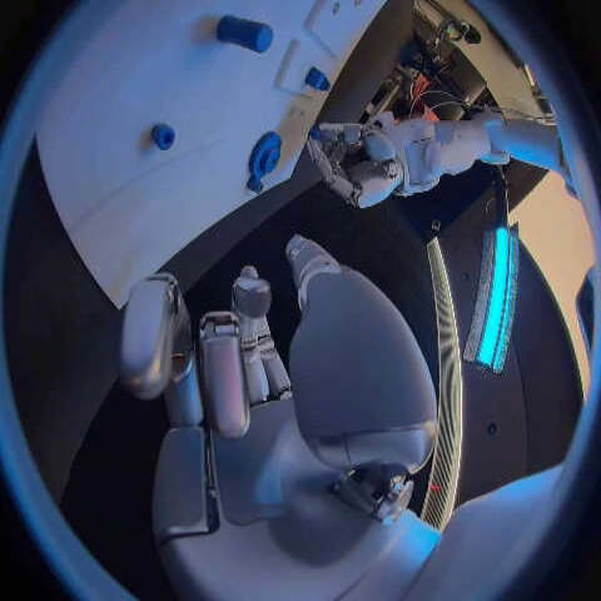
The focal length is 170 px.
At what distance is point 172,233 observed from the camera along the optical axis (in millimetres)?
154

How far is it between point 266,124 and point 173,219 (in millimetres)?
148

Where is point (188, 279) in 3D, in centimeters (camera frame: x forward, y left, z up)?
(25.7, 18.7, 2.7)

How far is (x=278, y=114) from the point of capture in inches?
6.83

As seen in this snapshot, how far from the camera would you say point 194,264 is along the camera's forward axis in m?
0.252

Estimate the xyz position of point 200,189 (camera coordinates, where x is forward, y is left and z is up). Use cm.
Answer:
(15.6, 10.7, 9.9)

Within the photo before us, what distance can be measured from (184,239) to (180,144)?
0.105 m

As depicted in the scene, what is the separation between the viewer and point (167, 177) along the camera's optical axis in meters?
0.107

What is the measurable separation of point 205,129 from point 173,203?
0.217 ft

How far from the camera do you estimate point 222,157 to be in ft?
0.497

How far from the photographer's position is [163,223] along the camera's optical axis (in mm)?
134

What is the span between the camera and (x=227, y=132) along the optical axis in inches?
5.19

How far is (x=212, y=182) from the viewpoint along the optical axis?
0.539 feet

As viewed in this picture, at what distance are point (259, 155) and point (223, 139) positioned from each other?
7.0 centimetres

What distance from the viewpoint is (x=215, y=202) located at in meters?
0.195

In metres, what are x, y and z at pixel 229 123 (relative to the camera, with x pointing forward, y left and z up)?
(0.126, 0.067, 0.143)
